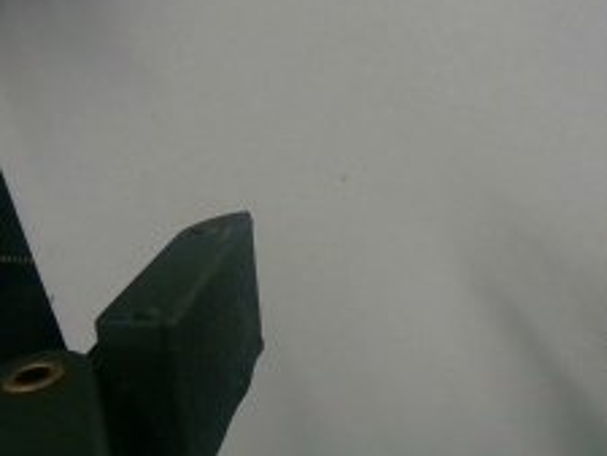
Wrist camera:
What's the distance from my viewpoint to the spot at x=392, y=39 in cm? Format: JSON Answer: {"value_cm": 22}
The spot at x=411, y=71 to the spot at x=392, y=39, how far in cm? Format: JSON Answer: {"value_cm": 2}
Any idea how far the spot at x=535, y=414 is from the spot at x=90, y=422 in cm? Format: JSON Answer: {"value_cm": 11}
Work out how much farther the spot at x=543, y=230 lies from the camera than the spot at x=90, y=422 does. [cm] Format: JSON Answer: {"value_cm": 10}
